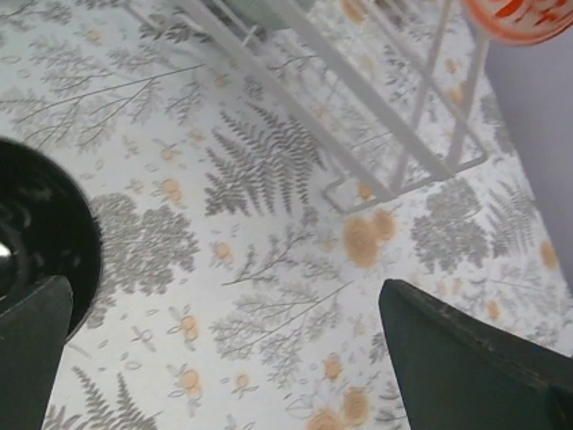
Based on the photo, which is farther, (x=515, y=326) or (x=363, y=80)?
(x=515, y=326)

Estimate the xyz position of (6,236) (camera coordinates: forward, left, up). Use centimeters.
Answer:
(26.9, 15.0, -1.1)

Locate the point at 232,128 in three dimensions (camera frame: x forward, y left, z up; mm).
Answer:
(421, 44, 69)

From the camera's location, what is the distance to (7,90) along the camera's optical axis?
309mm

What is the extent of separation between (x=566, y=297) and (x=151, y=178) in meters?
0.606

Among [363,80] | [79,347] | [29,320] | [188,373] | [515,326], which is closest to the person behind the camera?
[29,320]

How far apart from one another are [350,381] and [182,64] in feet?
0.932

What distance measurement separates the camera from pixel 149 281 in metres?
0.339

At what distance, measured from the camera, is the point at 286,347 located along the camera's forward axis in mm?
400

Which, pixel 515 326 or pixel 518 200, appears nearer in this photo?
pixel 515 326

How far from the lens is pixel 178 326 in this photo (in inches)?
13.56

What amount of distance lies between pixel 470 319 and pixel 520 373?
0.095ft

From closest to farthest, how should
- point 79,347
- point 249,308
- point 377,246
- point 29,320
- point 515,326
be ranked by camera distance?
point 29,320
point 79,347
point 249,308
point 377,246
point 515,326

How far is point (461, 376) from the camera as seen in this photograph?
4.05 inches

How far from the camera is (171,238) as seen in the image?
359mm

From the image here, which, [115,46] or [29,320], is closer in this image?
[29,320]

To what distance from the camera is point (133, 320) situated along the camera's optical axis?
325 millimetres

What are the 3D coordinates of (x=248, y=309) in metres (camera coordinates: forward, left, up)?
(0.386, 0.028, -0.069)

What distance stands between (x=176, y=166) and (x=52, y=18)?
129 mm

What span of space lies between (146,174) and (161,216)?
0.101 feet

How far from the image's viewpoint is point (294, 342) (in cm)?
40.6

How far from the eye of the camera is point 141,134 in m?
0.364

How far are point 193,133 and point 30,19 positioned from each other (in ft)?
0.437
